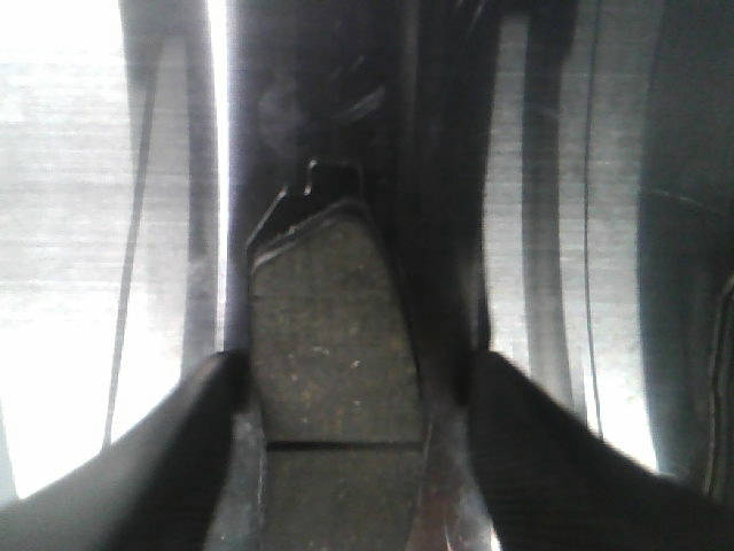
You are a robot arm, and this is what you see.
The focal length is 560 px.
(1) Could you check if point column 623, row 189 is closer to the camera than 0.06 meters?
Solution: no
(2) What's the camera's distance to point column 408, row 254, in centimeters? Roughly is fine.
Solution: 12 centimeters.
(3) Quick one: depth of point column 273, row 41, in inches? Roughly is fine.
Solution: Point column 273, row 41 sits about 4 inches away.
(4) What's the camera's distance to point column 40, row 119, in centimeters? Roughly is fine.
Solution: Roughly 11 centimeters from the viewpoint.
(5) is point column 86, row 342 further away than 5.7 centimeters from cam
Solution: yes
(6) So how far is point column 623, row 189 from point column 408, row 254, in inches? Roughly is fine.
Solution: Around 2 inches, point to point.
